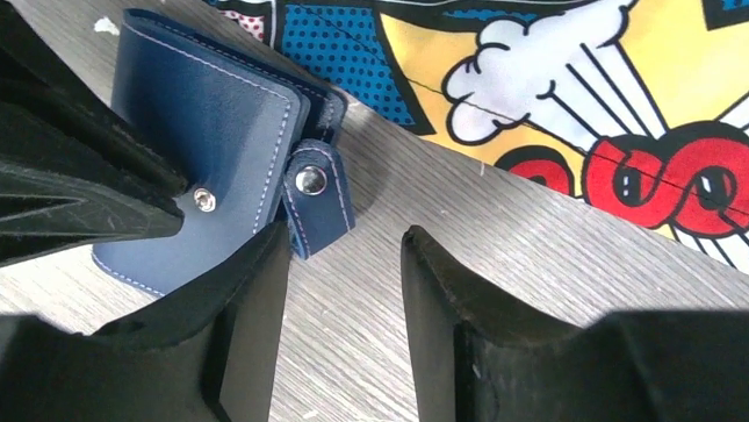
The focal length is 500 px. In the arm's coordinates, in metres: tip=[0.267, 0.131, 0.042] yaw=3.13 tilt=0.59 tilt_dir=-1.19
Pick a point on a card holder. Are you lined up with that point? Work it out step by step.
Card holder: at (239, 120)
Spot straight below the gripper: (365, 194)
Error right in the image ≈ -0.036 m
Error up in the image ≈ 0.030 m
Image right, in the arm's axes = (cos(yaw), sin(yaw)) = (cos(3.13), sin(3.13)) = (-1.000, 0.012)
Image up, in the arm's axes = (-sin(yaw), cos(yaw)) = (-0.012, -1.000)
Move = error right × image right + error up × image up = -0.036 × (-1.000, 0.012) + 0.030 × (-0.012, -1.000) = (0.036, -0.030) m
Target = tip + move = (0.267, 0.131) + (0.036, -0.030) = (0.303, 0.101) m
Distance to move = √(0.036² + (-0.030)²) = 0.047 m
Lined up (within 0.02 m)? 0.047 ≥ 0.02, so no
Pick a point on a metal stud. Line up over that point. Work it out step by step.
Metal stud: at (311, 178)
Spot straight below the gripper: (365, 194)
Error right in the image ≈ -0.014 m
Error up in the image ≈ 0.012 m
Image right, in the arm's axes = (cos(yaw), sin(yaw)) = (cos(3.13), sin(3.13)) = (-1.000, 0.012)
Image up, in the arm's axes = (-sin(yaw), cos(yaw)) = (-0.012, -1.000)
Move = error right × image right + error up × image up = -0.014 × (-1.000, 0.012) + 0.012 × (-0.012, -1.000) = (0.014, -0.012) m
Target = tip + move = (0.267, 0.131) + (0.014, -0.012) = (0.281, 0.119) m
Distance to move = √(0.014² + (-0.012)²) = 0.018 m
Lined up before the move (within 0.02 m)? 0.018 < 0.02, so yes
